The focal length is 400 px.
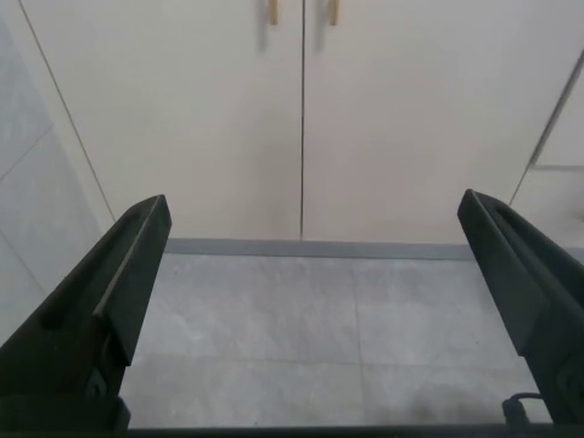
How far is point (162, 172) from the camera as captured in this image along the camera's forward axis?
2.575 feet

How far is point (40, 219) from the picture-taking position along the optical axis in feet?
2.27

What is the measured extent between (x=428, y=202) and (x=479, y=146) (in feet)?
0.49

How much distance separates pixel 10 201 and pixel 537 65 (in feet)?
2.81

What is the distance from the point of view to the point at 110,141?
2.430 feet

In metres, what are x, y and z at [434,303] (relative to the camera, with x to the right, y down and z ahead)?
(0.331, 0.196, 0.907)

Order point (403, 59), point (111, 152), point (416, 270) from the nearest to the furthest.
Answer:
point (403, 59), point (111, 152), point (416, 270)

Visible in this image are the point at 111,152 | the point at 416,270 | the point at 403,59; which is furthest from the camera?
the point at 416,270

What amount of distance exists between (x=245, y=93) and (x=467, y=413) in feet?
2.32

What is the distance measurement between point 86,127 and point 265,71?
1.169 ft

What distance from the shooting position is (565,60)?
598 mm

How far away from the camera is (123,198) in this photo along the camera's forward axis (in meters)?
0.84

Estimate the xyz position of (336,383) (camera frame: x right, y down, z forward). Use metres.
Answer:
(0.088, 0.327, 0.773)

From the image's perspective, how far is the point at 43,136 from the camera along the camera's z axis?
69.4 centimetres

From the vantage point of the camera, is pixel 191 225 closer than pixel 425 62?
No

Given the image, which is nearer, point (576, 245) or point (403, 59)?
point (403, 59)

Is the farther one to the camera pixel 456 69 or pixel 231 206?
pixel 231 206

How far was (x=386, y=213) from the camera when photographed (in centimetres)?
83.6

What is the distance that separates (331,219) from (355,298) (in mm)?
211

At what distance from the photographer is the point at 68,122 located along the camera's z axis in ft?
2.34

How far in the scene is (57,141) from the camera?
73.7 centimetres

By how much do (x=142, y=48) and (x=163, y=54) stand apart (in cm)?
3.3

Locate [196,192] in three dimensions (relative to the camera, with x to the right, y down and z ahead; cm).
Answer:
(-19.9, -5.5, 81.9)
